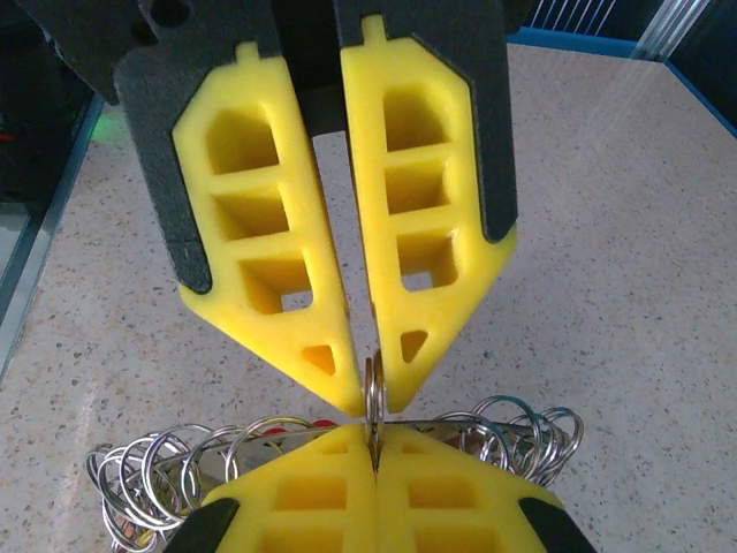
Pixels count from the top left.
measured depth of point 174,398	246 millimetres
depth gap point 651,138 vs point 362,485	448 millimetres
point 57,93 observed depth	326 millimetres
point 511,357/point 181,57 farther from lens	Point 511,357
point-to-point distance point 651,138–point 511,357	379 millimetres
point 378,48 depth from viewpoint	69 millimetres
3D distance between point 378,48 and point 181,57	30 millimetres
